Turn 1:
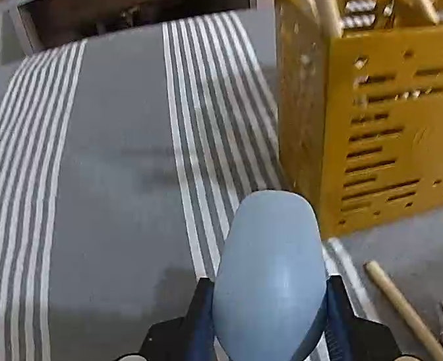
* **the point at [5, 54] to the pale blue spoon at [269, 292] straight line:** 1.52 m
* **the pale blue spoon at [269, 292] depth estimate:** 0.10 m
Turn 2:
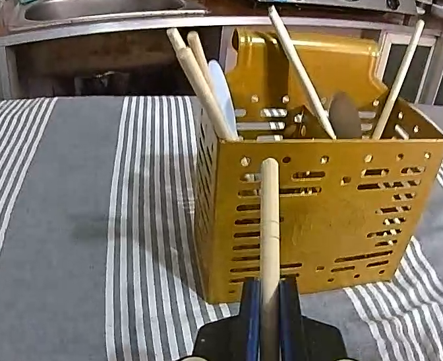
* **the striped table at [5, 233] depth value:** 0.30 m
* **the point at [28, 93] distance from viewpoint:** 0.98 m
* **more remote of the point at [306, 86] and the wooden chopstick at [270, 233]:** The point at [306, 86]
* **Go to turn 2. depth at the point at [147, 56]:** 1.06 m
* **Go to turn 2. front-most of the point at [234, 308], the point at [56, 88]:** The point at [234, 308]
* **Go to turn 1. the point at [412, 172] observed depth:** 0.20 m
